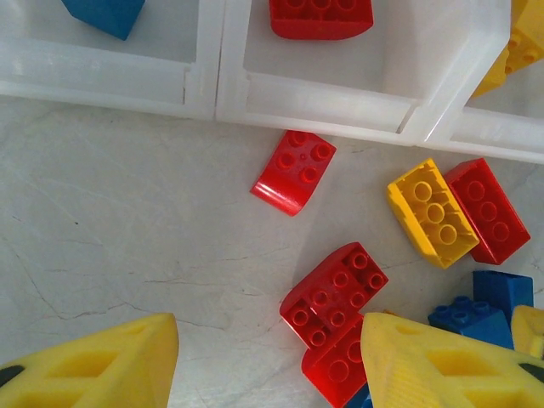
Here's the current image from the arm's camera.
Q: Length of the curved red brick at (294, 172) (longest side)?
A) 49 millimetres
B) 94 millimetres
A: A)
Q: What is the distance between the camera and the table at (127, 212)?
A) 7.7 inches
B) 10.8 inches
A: A)
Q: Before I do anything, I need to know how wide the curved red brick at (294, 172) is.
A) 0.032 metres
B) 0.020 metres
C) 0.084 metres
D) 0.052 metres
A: A)
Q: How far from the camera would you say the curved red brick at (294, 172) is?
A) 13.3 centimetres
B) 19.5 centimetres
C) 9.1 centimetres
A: B)
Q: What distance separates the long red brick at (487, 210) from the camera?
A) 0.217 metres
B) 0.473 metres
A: A)
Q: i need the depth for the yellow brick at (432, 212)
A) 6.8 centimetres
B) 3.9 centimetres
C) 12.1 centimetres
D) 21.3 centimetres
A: D)
